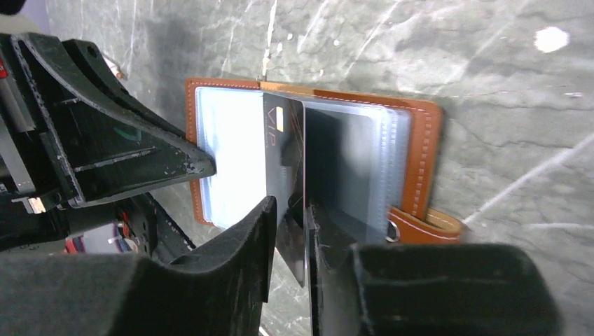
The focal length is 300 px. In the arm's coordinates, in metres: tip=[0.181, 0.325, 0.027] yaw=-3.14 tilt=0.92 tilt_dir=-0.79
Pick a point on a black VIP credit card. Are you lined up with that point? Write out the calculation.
Black VIP credit card: at (286, 150)
Where the gripper would land, going straight down: (290, 204)
Offset right in the picture: about 0.000 m
Offset up in the picture: about 0.028 m
Picture right, in the arm's axes = (cos(yaw), sin(yaw)) = (cos(-3.14), sin(-3.14)) = (-1.000, -0.002)
Picture up, in the arm's axes = (-sin(yaw), cos(yaw)) = (0.002, -1.000)
Move = offset right * picture right + offset up * picture up = 0.000 * (-1.000, -0.002) + 0.028 * (0.002, -1.000) = (0.000, -0.028) m
Goal = tip + move = (0.181, 0.325) + (0.000, -0.028) = (0.181, 0.297) m
Length of the move = sqrt(0.000^2 + (-0.028)^2) = 0.028 m
Lined up (within 0.02 m)? 0.028 >= 0.02, so no
